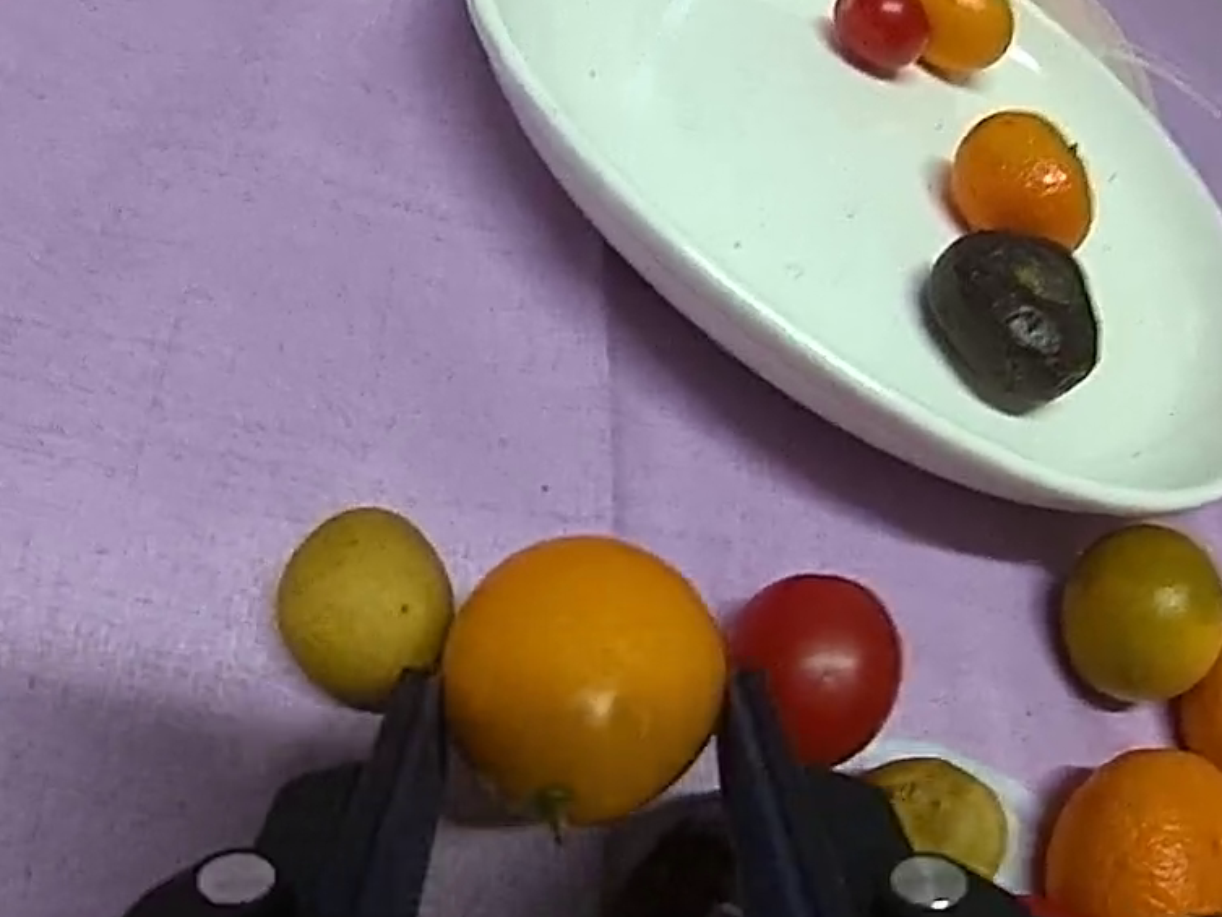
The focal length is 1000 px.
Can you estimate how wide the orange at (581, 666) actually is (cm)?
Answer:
About 3.4 centimeters.
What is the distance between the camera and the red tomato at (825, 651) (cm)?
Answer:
Roughly 14.5 centimeters from the viewpoint.
